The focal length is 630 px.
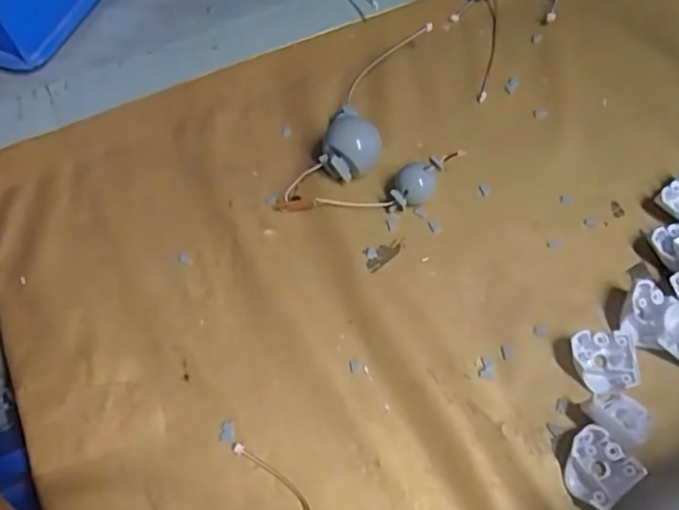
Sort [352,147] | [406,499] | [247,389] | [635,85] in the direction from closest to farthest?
[406,499] < [247,389] < [352,147] < [635,85]

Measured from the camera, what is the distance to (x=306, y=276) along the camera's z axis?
371 millimetres

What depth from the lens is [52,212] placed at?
40.4 centimetres

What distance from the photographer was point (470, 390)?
33.3 cm

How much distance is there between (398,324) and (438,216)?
77mm

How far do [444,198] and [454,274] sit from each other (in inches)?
2.00

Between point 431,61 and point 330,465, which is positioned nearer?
point 330,465

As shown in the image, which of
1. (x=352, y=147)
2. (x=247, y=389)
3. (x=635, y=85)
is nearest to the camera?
(x=247, y=389)

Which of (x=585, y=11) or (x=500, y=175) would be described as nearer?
(x=500, y=175)

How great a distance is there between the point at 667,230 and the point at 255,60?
29.4 centimetres

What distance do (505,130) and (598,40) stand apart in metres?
0.12

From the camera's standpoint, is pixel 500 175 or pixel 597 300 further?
pixel 500 175

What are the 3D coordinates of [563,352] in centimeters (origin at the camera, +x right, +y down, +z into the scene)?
(12.1, 5.3, 34.1)

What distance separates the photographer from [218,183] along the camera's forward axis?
0.40m

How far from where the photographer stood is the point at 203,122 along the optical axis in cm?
42.2

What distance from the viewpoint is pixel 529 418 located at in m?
0.33

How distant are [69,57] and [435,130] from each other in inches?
10.83

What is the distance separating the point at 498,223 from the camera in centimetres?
38.4

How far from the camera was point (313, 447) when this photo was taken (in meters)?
0.32

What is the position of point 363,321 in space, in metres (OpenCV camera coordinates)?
(0.014, 0.037, 0.353)

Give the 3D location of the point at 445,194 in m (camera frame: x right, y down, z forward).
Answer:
(0.066, -0.037, 0.390)

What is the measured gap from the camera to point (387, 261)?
37.0 centimetres

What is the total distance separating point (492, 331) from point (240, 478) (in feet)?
0.51
